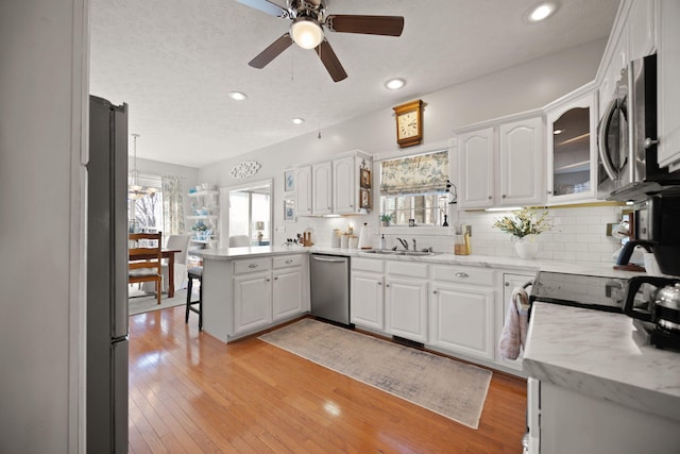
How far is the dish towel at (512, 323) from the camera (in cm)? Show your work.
Opposite edges: (524, 286), (508, 360)
Real size ≈ 39.1 cm
Size in the image = √((524 - 508)² + (360 - 286)²) = 76 px
Focal length ≈ 270 px
Distance = focal length · real size / size in the image = 270 · 39.1 / 76 = 138.9 cm
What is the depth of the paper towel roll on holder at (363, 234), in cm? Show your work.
Opposite edges: (364, 222), (364, 249)
Real size ≈ 33.9 cm
Size in the image = 249 - 222 = 27 px
Distance = focal length · real size / size in the image = 270 · 33.9 / 27 = 339.0 cm
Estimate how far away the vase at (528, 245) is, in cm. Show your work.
Opposite edges: (529, 234), (529, 259)
Real size ≈ 21.7 cm
Size in the image = 259 - 234 = 25 px
Distance = focal length · real size / size in the image = 270 · 21.7 / 25 = 234.4 cm
